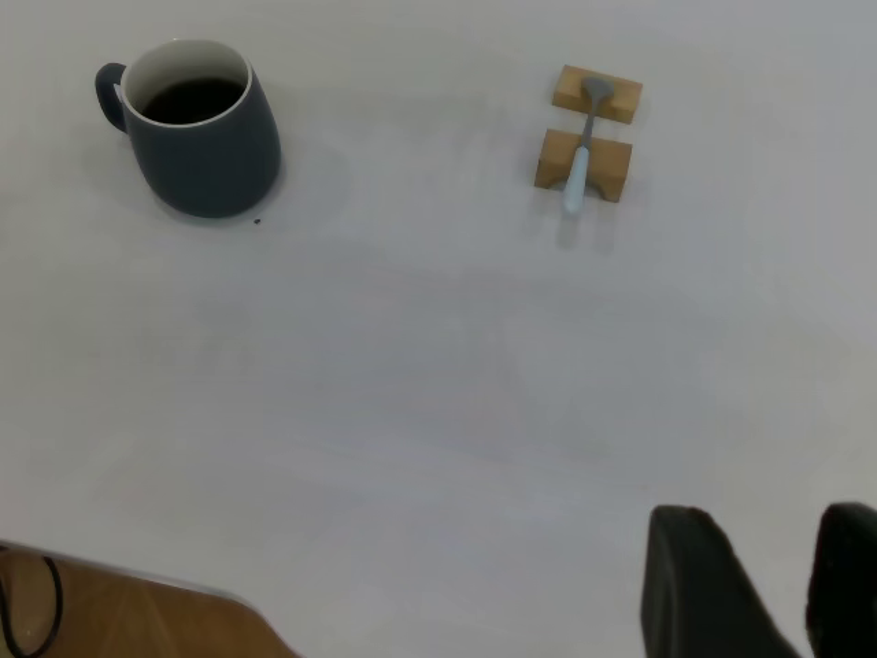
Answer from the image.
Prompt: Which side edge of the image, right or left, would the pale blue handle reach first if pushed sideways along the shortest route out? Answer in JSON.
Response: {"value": "right"}

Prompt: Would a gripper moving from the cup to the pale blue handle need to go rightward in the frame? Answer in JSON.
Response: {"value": "yes"}

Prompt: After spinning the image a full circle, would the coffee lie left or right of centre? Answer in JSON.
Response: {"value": "left"}

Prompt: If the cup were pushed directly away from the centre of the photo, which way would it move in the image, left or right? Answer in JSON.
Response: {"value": "left"}

